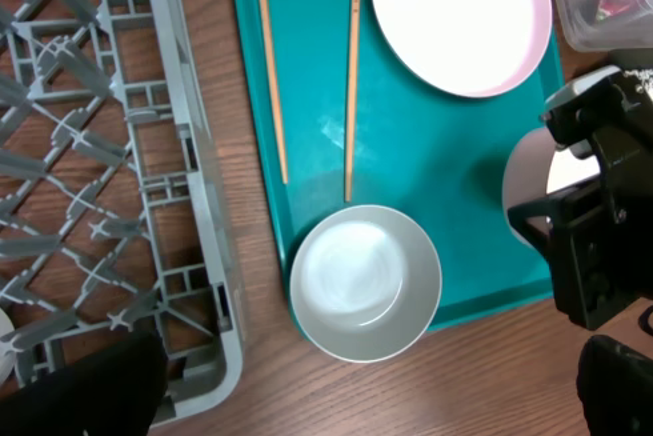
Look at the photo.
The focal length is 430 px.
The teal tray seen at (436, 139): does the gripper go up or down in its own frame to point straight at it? Down
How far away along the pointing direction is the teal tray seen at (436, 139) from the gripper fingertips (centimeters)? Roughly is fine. 32 centimeters
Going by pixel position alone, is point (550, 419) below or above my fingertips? Below
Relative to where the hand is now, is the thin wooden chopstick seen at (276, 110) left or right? Left
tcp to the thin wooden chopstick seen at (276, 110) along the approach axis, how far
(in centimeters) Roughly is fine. 28 centimeters
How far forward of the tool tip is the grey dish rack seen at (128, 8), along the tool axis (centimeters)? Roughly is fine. 29 centimeters
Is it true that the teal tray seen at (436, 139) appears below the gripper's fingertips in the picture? No
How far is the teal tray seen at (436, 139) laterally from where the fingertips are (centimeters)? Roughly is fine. Right: 6 centimeters
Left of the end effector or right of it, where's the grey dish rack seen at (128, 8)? Left
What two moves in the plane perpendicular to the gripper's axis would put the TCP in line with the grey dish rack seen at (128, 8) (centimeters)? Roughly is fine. Left: 19 centimeters, then up: 6 centimeters
